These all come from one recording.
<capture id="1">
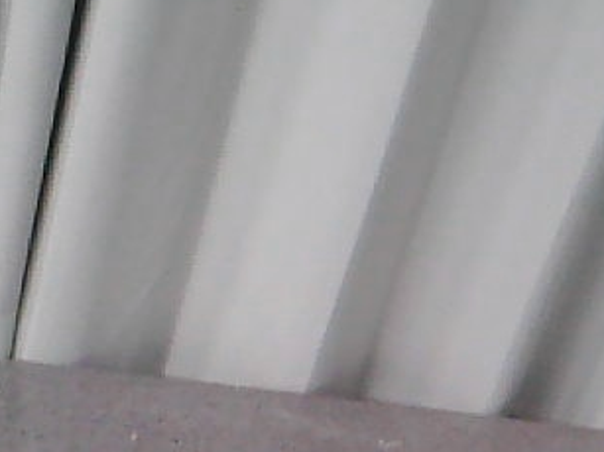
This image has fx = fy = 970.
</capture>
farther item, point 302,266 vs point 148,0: point 302,266
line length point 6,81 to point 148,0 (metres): 0.108
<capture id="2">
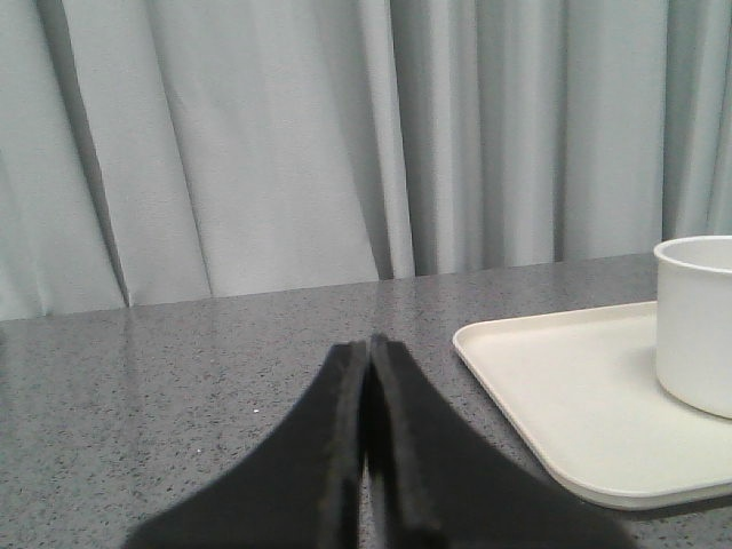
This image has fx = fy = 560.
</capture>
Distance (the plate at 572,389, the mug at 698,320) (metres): 0.089
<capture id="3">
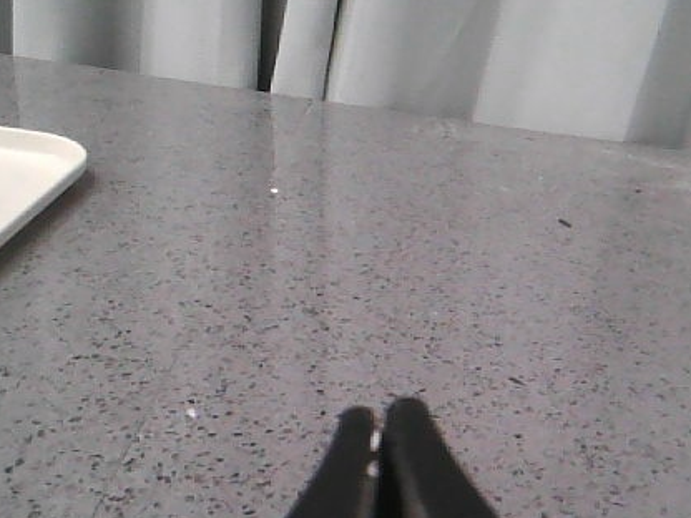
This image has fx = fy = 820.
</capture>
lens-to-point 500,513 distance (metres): 0.238
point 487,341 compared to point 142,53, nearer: point 487,341
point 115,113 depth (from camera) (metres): 0.535
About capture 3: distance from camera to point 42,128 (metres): 0.493
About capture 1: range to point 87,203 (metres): 0.695
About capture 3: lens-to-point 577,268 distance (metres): 0.399
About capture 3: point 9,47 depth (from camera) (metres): 0.679
